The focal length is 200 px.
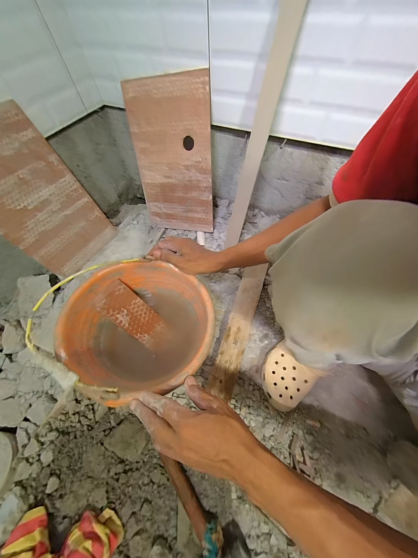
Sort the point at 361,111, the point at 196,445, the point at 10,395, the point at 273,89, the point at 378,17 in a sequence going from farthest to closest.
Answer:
the point at 10,395 → the point at 273,89 → the point at 361,111 → the point at 378,17 → the point at 196,445

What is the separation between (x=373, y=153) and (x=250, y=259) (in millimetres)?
217

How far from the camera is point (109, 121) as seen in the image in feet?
2.326

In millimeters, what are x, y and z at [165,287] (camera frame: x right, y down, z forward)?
(-109, 20, 485)

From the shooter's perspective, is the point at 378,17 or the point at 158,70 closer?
the point at 378,17

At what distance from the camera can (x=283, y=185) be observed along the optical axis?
620 millimetres

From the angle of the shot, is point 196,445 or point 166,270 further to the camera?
point 166,270

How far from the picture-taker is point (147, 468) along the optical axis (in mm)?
418

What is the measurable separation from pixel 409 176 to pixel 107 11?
2.348 feet

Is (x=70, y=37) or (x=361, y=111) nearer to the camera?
(x=361, y=111)

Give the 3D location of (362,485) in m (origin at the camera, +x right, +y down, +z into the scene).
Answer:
(0.314, 0.423, 0.402)

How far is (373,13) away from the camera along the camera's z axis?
310mm

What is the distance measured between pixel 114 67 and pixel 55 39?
5.46 inches

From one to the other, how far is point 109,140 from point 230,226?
0.576 m

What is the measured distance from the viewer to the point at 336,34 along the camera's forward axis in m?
0.337

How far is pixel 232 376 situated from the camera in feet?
1.503

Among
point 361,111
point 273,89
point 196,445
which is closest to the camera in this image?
point 196,445

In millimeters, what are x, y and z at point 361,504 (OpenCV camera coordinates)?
(302, 447, 388)

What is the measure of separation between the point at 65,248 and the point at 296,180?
29.47 inches

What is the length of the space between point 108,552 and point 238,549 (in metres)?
0.218

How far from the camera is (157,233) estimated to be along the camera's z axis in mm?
740

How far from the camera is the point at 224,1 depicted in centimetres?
36.2

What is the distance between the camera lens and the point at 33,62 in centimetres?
49.1
